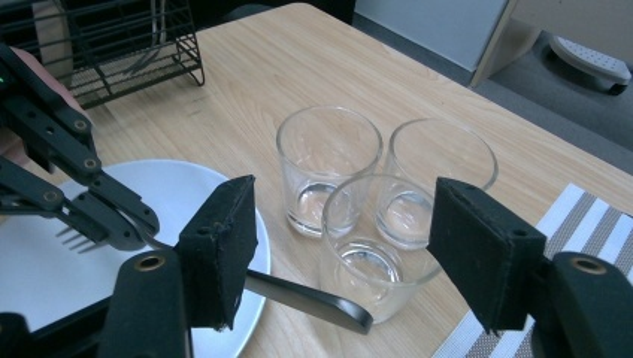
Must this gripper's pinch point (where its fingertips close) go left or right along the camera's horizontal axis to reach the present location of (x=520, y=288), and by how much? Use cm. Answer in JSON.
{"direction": "right", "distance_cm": 3.6}

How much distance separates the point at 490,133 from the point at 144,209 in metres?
0.355

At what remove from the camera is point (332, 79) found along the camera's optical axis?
1.368 ft

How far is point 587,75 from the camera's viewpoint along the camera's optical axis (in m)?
1.588

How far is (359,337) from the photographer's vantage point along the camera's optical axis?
0.220m

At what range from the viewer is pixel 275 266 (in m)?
0.250

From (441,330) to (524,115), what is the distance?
1438mm

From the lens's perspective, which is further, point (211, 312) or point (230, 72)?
point (230, 72)

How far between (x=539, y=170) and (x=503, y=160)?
0.035m

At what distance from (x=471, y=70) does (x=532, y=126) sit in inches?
48.77

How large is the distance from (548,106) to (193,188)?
1.632 m

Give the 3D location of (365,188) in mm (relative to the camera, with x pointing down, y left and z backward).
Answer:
(6, -33, -214)

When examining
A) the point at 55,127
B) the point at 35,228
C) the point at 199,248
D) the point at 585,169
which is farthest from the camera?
the point at 585,169

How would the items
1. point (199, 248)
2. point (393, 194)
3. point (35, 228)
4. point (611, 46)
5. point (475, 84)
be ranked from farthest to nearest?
1. point (475, 84)
2. point (611, 46)
3. point (35, 228)
4. point (393, 194)
5. point (199, 248)

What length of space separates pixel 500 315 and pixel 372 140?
174 millimetres

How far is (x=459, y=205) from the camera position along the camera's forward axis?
0.088 meters

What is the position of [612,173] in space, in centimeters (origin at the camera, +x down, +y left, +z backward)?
(-0.6, -31.1, -33.6)

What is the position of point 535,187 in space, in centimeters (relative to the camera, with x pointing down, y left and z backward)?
(0.8, -21.8, -31.7)

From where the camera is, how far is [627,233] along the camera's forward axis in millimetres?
287

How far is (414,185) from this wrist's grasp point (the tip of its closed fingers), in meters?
0.100

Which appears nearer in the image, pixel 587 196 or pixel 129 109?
pixel 587 196

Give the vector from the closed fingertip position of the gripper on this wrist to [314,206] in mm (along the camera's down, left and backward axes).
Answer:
(11, 9, -116)

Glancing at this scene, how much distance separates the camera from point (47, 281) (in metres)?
0.223

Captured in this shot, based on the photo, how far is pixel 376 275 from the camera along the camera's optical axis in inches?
9.52

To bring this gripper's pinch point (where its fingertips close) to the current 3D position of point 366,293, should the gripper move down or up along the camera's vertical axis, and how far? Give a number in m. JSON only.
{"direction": "down", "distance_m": 0.054}

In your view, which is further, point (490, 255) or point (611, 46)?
point (611, 46)

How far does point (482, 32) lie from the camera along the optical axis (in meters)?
1.335
